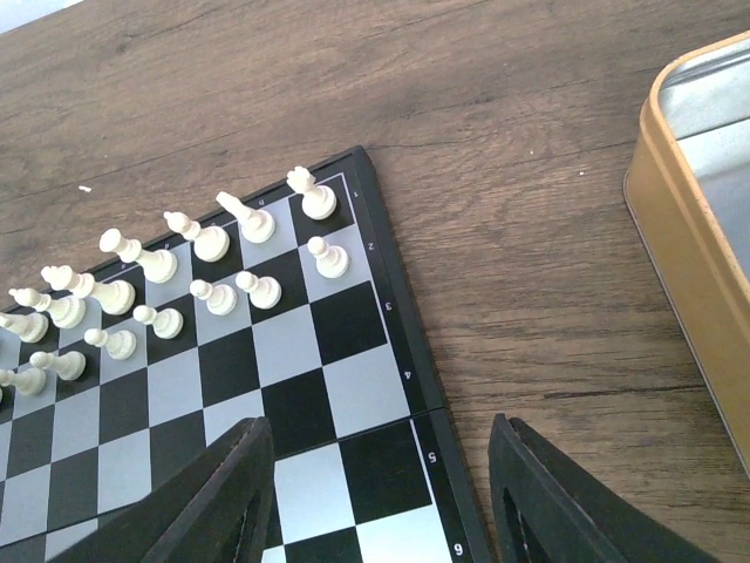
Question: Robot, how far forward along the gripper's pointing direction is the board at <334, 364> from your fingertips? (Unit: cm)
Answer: 9.5 centimetres.

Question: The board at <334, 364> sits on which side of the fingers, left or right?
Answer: Left.

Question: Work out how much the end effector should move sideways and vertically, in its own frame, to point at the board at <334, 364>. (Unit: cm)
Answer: 2.0 centimetres left; 4.6 centimetres down.

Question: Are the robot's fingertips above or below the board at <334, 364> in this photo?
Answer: Below.

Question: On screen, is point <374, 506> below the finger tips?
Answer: Yes.

